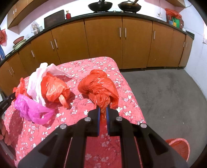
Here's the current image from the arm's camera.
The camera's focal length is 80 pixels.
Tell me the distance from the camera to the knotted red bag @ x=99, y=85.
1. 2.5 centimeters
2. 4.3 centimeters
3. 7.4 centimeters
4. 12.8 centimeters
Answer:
4. 12.8 centimeters
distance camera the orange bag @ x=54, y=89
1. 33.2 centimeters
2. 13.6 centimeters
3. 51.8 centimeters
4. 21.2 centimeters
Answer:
2. 13.6 centimeters
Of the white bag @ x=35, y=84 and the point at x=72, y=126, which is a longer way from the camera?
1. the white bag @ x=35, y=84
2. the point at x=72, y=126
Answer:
1. the white bag @ x=35, y=84
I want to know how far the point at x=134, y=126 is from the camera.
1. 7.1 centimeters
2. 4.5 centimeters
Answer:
1. 7.1 centimeters
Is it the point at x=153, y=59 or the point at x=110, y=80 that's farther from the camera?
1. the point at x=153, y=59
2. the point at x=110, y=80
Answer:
1. the point at x=153, y=59
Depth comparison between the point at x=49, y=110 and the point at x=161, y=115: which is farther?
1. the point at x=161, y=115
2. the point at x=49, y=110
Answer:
1. the point at x=161, y=115
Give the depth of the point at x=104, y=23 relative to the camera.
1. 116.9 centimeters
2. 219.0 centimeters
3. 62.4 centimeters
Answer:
3. 62.4 centimeters
